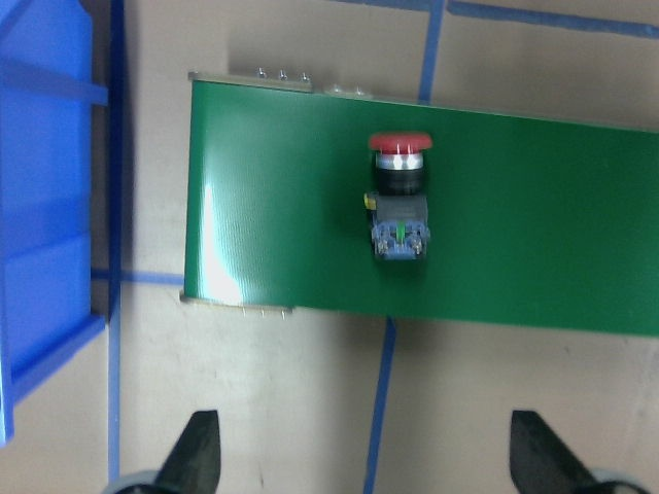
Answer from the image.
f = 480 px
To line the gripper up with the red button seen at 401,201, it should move 32 mm to the right and 71 mm up.
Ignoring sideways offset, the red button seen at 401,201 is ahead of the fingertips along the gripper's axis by 165 mm.
